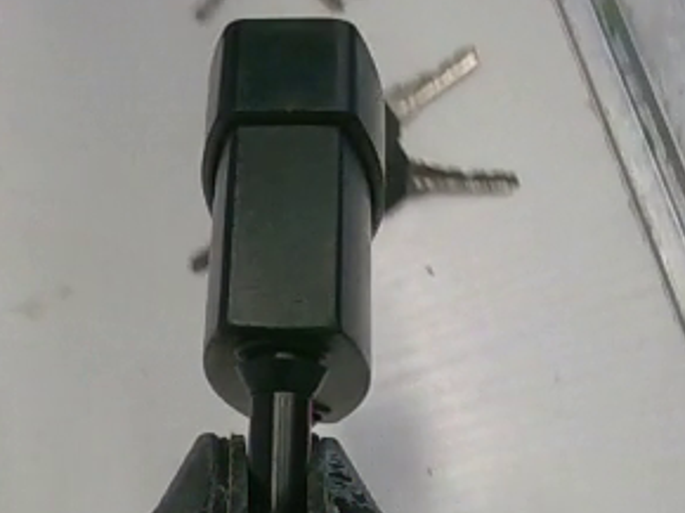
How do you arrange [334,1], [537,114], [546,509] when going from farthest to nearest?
[334,1] → [537,114] → [546,509]

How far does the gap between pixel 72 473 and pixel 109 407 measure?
25 millimetres

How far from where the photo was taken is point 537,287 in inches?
11.79

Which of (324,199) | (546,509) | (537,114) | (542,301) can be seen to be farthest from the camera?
(537,114)

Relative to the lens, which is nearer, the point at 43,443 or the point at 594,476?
the point at 594,476

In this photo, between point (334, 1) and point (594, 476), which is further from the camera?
point (334, 1)

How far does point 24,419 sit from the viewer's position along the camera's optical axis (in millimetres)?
303

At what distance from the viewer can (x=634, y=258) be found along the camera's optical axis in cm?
29.8

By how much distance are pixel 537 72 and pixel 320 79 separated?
20.6 centimetres

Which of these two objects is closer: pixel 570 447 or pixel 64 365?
pixel 570 447

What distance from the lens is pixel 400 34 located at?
0.334m

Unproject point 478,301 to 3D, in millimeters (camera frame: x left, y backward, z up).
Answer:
(-43, -300, -15)

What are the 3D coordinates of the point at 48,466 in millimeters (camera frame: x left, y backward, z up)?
(98, -297, -70)

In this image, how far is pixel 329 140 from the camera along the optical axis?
5.13 inches

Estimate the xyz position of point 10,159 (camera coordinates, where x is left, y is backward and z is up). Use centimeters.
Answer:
(12.1, -33.6, 3.5)

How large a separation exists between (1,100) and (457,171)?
0.559ft

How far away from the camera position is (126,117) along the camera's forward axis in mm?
336

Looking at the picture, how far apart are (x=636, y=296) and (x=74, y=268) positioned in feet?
0.611

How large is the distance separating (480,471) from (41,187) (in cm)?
18.2

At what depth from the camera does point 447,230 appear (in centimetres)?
30.9

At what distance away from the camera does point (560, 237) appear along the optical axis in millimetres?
304

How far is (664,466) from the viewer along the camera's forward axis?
277mm

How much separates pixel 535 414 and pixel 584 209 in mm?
69
